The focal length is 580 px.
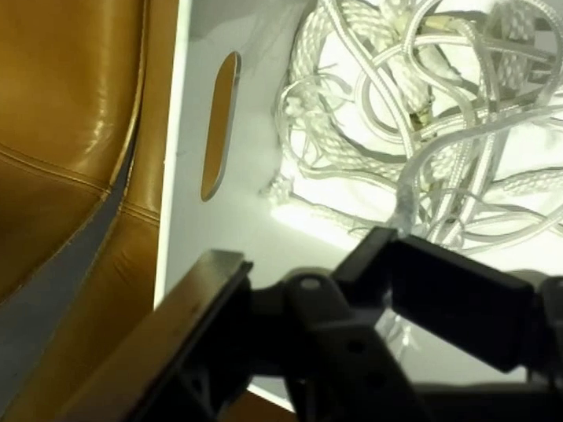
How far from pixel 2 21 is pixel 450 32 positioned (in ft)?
1.15

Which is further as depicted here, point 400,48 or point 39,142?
point 39,142

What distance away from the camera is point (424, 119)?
38.4cm

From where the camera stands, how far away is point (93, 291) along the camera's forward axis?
45.6 cm

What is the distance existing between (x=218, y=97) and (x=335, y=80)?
0.10 metres

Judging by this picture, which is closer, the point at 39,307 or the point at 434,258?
the point at 434,258

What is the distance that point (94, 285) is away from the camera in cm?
46.0

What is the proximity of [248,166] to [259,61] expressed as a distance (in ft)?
0.28

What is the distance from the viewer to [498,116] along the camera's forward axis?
356mm

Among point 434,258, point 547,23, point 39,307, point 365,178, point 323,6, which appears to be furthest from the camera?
point 39,307

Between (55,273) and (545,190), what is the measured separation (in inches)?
14.54

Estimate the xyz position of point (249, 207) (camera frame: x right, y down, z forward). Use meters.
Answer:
(-0.024, -0.003, 0.441)

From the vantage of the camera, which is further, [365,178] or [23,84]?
[23,84]

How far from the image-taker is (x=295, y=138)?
0.43 m

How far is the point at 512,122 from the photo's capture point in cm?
34.8

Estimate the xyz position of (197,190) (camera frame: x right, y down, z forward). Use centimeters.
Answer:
(-5.1, -1.3, 35.0)

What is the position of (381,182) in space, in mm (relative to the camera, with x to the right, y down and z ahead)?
(72, -20, 413)

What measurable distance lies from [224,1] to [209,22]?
0.01 metres

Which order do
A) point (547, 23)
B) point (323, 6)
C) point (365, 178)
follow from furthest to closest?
point (365, 178) → point (323, 6) → point (547, 23)

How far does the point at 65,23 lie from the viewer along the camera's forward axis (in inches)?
17.57

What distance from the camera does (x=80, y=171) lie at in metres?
0.48

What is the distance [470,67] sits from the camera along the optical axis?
0.35 m

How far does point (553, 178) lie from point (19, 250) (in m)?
0.39
